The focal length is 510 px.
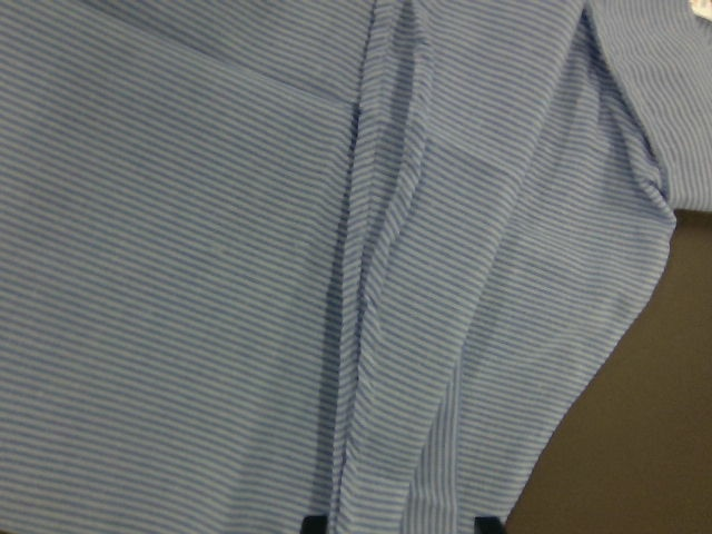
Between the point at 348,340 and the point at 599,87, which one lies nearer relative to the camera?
the point at 348,340

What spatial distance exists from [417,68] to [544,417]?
13.5cm

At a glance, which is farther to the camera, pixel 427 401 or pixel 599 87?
pixel 599 87

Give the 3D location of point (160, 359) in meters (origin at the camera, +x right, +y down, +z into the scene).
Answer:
(-0.061, 0.029, 0.159)

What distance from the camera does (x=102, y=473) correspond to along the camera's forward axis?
15.2 centimetres

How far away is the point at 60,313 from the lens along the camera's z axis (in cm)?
15.3

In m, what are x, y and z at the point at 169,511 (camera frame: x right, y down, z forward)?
(-0.057, 0.074, 0.155)

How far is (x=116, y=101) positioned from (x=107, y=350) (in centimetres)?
7.7

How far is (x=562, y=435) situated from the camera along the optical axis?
0.20m

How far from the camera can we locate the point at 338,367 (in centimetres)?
17.4

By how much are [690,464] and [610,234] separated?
0.334 ft

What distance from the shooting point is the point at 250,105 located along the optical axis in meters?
0.17

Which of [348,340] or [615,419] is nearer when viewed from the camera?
[348,340]

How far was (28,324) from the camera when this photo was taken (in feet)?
0.49

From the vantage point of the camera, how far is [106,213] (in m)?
0.16

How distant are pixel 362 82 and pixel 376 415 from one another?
111 millimetres

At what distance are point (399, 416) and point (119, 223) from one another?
0.11 metres

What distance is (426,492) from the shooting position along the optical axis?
18.0 cm

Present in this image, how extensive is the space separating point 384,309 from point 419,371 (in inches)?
0.94

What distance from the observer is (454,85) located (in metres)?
0.17

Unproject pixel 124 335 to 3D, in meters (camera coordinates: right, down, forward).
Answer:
(-0.071, 0.021, 0.157)
